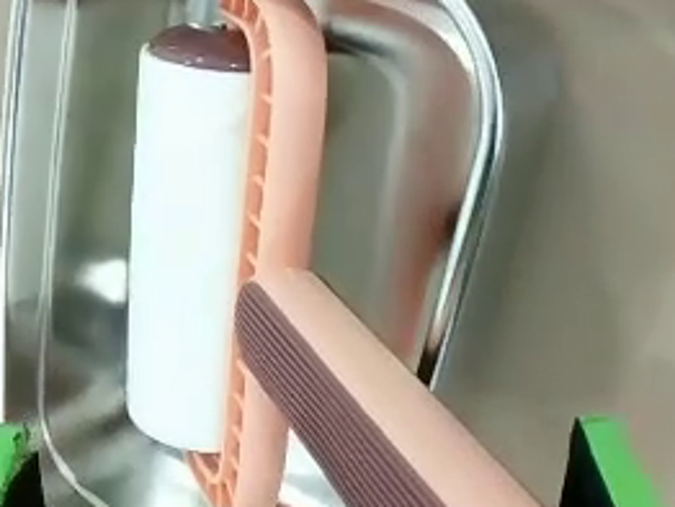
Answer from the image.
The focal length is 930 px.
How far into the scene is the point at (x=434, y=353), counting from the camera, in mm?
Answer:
Its depth is about 174 millimeters.
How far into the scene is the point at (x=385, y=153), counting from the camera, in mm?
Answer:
Its depth is about 231 millimeters.
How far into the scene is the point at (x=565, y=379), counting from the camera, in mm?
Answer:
Its depth is about 222 millimeters.
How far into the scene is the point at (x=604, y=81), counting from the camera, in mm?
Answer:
Its depth is about 198 millimeters.
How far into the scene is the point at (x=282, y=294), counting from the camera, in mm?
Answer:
Its depth is about 188 millimeters.
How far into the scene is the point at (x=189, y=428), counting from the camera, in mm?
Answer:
Its depth is about 228 millimeters.
